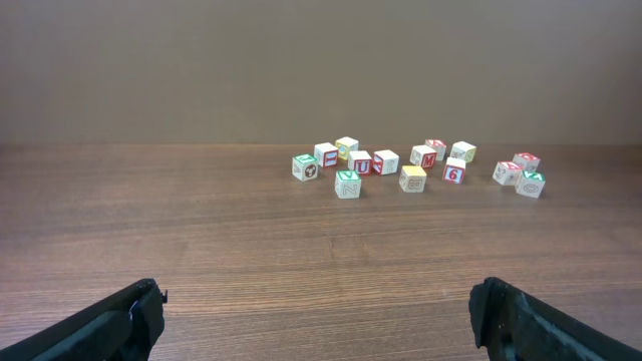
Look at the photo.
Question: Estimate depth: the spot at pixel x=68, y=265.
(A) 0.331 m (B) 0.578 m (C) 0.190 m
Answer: (A) 0.331 m

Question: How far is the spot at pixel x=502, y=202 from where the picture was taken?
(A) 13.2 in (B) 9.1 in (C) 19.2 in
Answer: (C) 19.2 in

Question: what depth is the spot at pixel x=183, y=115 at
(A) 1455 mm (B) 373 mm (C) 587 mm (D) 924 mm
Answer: (C) 587 mm

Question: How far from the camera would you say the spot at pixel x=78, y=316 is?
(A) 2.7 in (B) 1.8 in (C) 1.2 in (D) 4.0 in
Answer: (A) 2.7 in

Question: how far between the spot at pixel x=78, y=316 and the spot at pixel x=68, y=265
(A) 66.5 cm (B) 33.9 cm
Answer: (B) 33.9 cm

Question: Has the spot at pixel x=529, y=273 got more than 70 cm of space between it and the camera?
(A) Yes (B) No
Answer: (B) No

